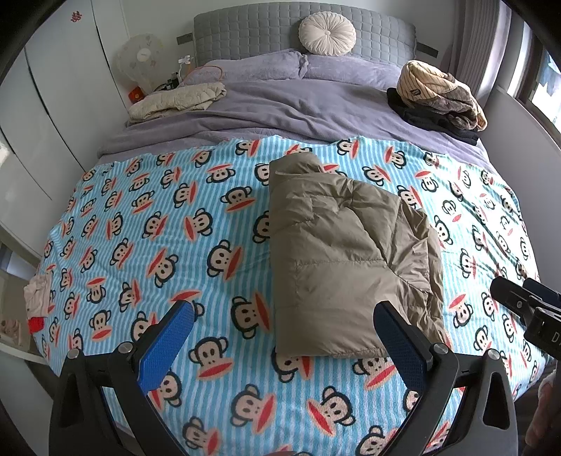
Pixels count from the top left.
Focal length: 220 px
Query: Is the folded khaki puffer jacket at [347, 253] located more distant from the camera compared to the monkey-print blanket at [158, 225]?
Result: no
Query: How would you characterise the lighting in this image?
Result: The scene is brightly and fairly evenly lit.
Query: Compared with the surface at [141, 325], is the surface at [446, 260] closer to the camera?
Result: no
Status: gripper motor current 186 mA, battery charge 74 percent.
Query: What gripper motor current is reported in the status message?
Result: 186 mA.
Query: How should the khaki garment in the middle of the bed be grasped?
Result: Gently, by a fold of its fabric.
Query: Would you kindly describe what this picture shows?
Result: The picture shows a bed with a patterned cover on which a folded khaki garment lies, with further folded fabric items near the headboard and two black robotic grippers in the foreground.
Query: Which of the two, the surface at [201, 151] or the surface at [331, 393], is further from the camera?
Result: the surface at [201, 151]
